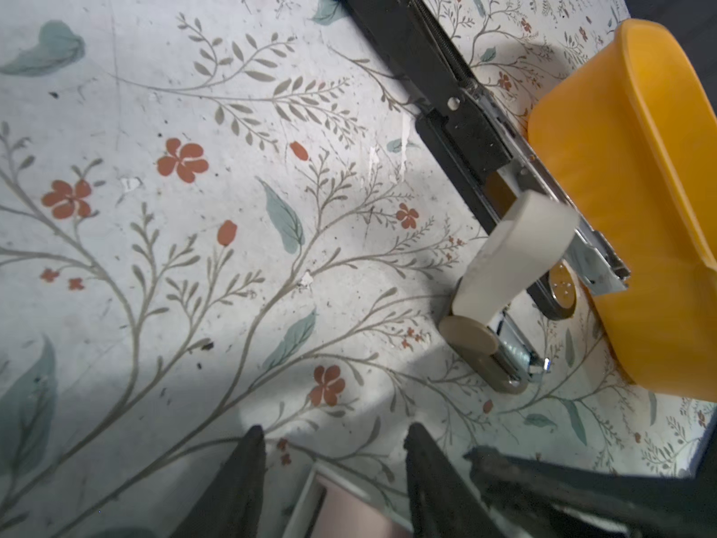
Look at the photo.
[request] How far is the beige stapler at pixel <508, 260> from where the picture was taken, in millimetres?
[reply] Approximately 101 mm.
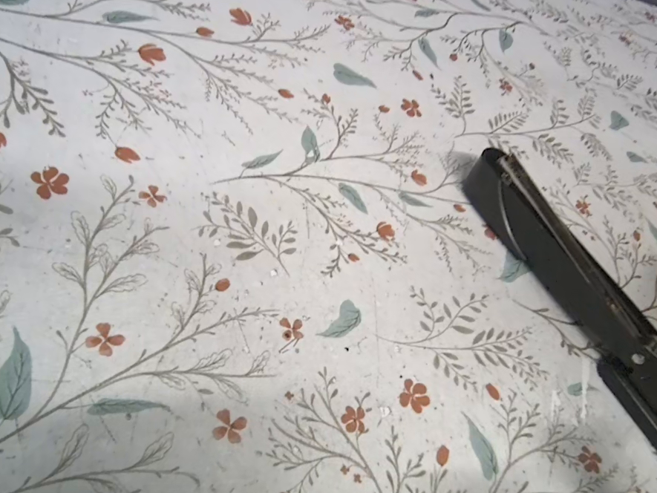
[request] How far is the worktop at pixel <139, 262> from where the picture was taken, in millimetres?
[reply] Approximately 229 mm.
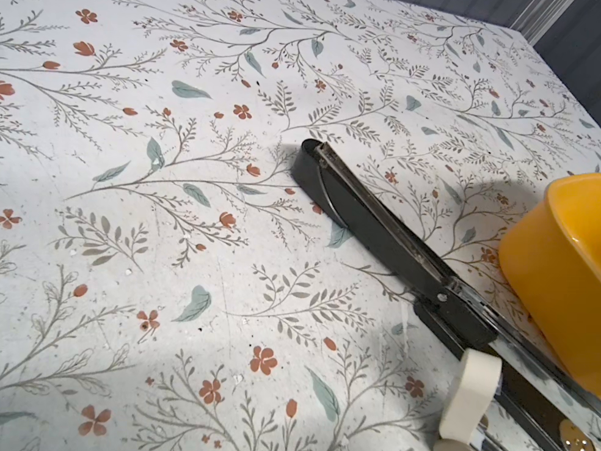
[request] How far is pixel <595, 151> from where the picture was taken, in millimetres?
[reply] Approximately 628 mm.
